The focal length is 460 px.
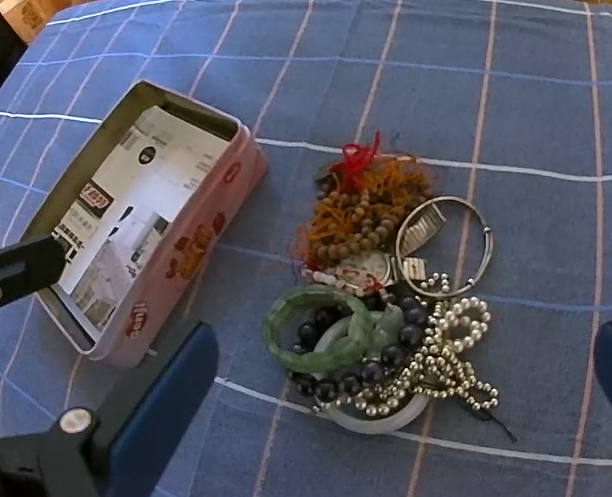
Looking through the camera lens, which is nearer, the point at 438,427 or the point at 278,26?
the point at 438,427

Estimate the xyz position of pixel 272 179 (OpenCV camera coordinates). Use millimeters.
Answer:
(-26, -52, 341)

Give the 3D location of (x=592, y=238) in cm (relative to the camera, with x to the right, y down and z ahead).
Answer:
(17.9, -0.3, 24.4)

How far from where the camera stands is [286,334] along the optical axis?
0.951ft

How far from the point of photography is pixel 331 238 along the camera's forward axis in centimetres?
28.1

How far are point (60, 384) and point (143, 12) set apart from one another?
0.441 m

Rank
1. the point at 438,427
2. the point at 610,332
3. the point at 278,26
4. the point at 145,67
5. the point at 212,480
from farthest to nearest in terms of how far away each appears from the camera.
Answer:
1. the point at 145,67
2. the point at 278,26
3. the point at 212,480
4. the point at 438,427
5. the point at 610,332

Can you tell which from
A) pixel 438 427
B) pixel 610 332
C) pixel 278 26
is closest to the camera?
pixel 610 332

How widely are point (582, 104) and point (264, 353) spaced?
0.291m

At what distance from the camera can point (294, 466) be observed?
25.4 centimetres

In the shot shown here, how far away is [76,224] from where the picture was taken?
0.379 m

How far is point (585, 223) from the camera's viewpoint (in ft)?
0.818

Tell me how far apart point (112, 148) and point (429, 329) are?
321 mm

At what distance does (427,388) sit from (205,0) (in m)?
0.465

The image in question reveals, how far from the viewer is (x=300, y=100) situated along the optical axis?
14.30 inches

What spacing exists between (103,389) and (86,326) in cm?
5.2

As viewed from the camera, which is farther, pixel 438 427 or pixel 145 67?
pixel 145 67

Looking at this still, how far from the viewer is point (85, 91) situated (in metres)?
0.470

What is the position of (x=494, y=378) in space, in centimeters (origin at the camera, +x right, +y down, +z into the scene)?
(10.5, 7.8, 23.7)

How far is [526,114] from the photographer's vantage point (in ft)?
0.962

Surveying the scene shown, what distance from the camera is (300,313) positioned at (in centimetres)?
29.2

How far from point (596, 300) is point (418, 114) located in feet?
0.615

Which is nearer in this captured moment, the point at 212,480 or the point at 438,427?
the point at 438,427
